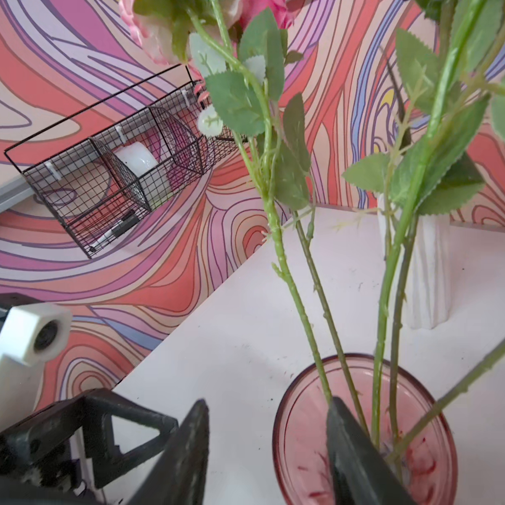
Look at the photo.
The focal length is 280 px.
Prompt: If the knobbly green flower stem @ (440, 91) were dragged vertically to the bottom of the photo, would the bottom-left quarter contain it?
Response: no

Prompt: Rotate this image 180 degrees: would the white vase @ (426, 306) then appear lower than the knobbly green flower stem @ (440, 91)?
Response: no

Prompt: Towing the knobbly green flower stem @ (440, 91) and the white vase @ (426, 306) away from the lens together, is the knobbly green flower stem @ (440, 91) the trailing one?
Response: yes

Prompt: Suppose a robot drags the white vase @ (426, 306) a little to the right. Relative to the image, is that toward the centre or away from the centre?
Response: away from the centre

